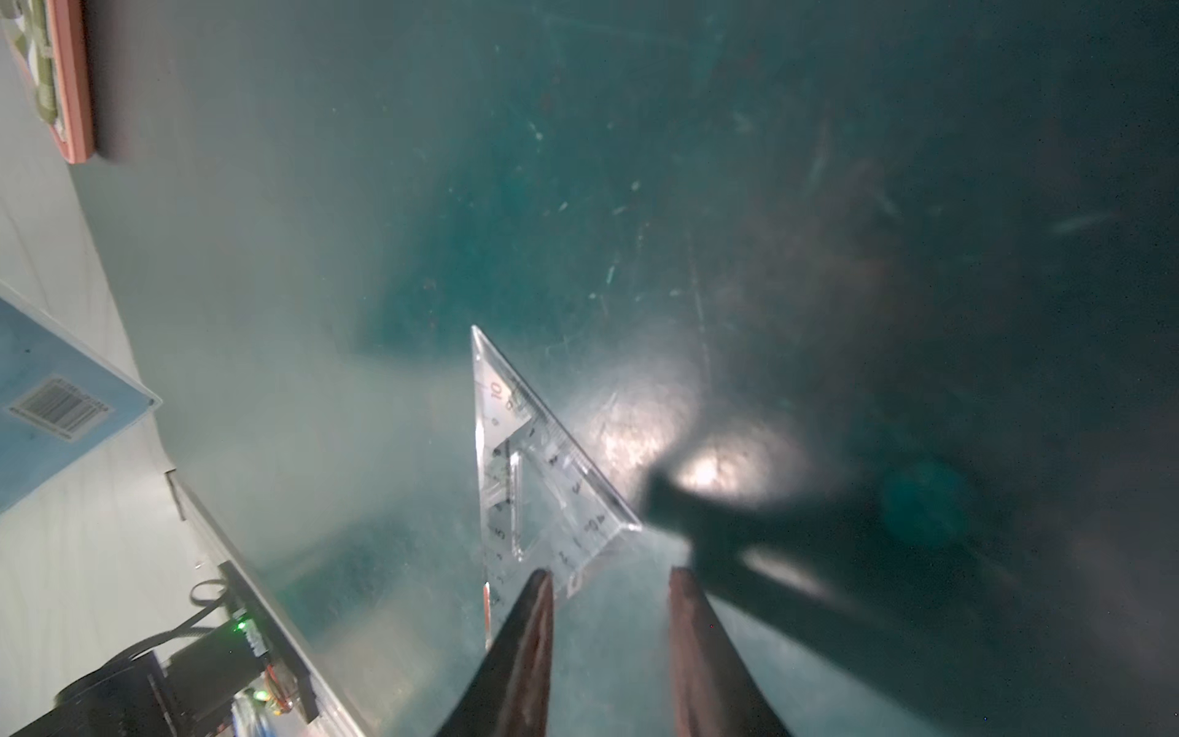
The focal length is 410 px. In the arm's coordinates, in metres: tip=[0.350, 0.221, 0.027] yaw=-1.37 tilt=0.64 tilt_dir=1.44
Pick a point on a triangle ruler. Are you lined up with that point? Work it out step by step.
Triangle ruler: at (560, 492)
Going straight down, the gripper lands at: (639, 552)
Gap right in the image: about -0.026 m
Gap up in the image: about 0.007 m
Image right, in the arm's axes = (cos(yaw), sin(yaw)) = (cos(-1.37), sin(-1.37)) = (0.199, -0.980)
Image up, in the arm's axes = (-sin(yaw), cos(yaw)) = (0.980, 0.199)
Move = gap right * image right + gap up * image up = -0.026 * (0.199, -0.980) + 0.007 * (0.980, 0.199) = (0.002, 0.027) m
New position = tip + move = (0.350, 0.221) + (0.002, 0.027) = (0.352, 0.248) m
Distance to move = sqrt(0.002^2 + 0.027^2) = 0.027 m
Lined up (within 0.02 m)? 0.027 >= 0.02, so no
